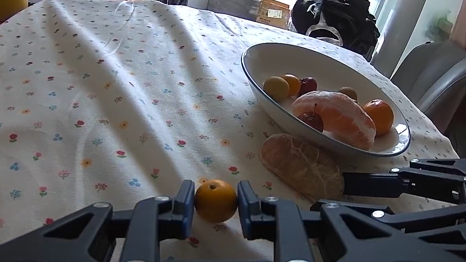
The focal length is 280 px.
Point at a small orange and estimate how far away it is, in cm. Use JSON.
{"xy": [215, 201], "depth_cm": 13.3}
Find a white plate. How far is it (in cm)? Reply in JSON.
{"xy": [264, 60], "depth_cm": 32.1}
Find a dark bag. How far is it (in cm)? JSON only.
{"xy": [345, 10], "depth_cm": 112.7}
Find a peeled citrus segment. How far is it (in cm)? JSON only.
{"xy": [345, 119], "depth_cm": 23.6}
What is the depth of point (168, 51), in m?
0.342
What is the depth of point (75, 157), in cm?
17.7
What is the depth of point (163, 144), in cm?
20.4
